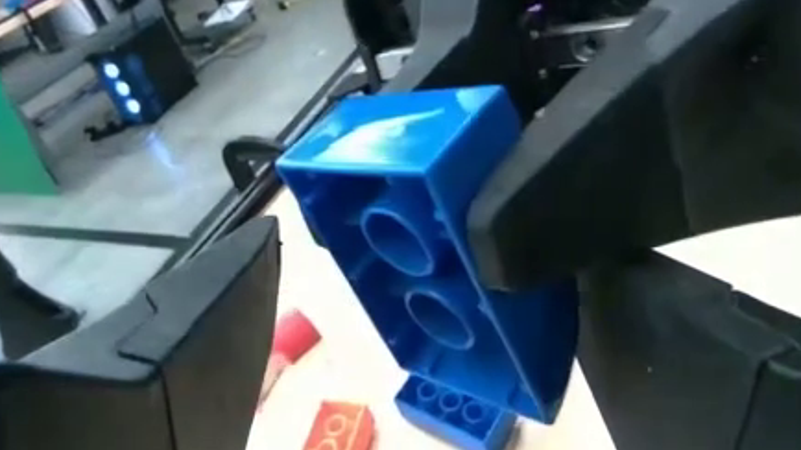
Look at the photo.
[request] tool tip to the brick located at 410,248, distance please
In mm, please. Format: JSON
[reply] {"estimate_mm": 19}
